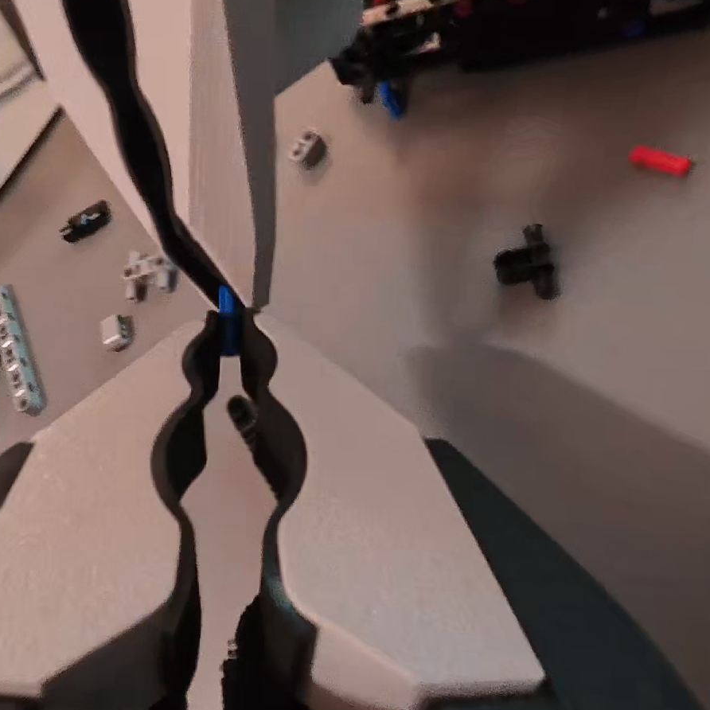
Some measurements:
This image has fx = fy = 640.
Q: Which has the larger distance to the camera, the point at (73, 270) or the small blue pin at (225, 300)?
A: point at (73, 270)
Q: which is nearer, the point at (487, 489) or the point at (687, 622)
A: point at (487, 489)
Q: For my depth test, please say which of the point at (427, 90) and the point at (19, 468) is the farther object.
A: point at (427, 90)
